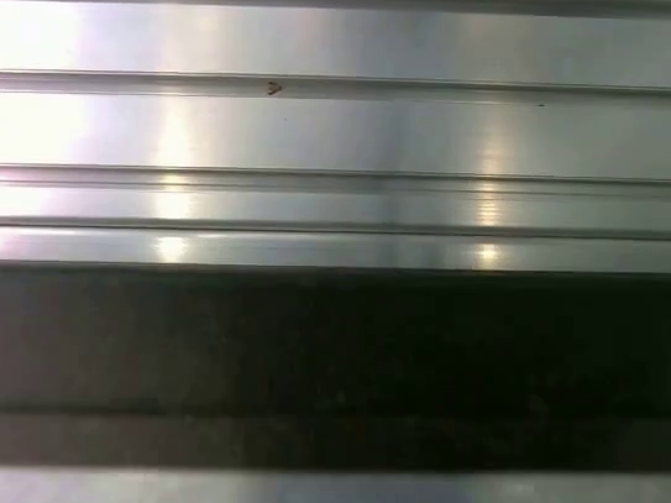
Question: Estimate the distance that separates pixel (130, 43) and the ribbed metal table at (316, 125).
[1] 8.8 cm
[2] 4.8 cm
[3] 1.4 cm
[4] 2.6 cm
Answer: 1

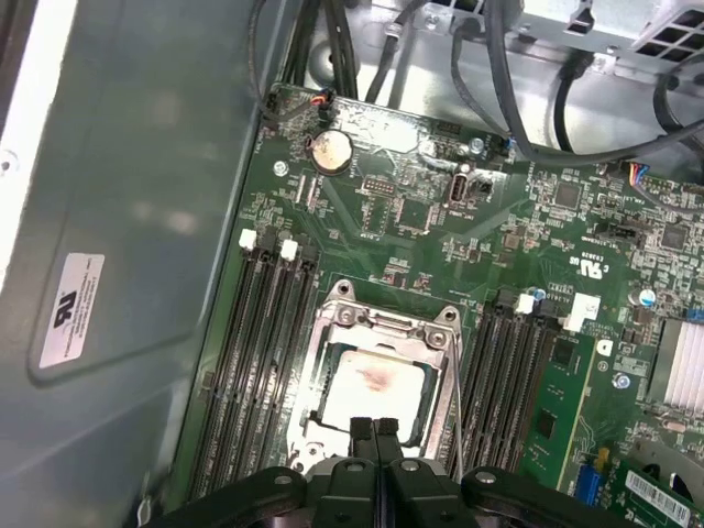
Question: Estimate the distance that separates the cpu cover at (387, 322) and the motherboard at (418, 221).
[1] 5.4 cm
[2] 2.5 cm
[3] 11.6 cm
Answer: 1

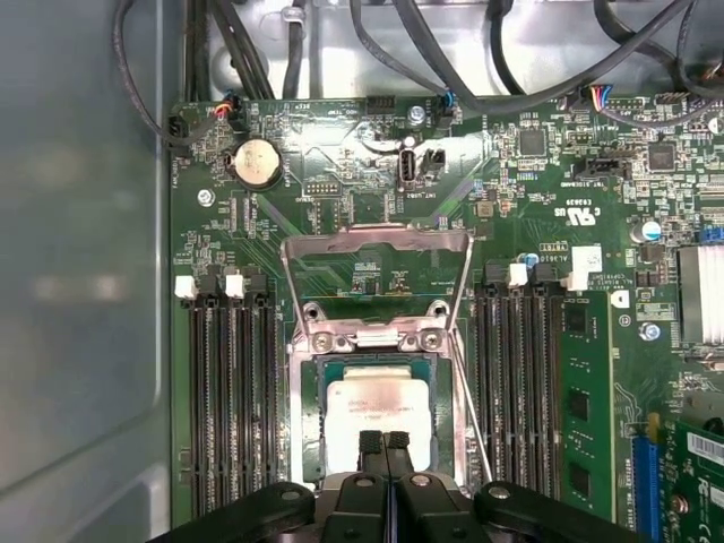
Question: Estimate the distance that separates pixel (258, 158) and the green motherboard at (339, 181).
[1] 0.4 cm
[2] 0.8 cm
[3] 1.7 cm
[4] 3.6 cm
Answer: 4

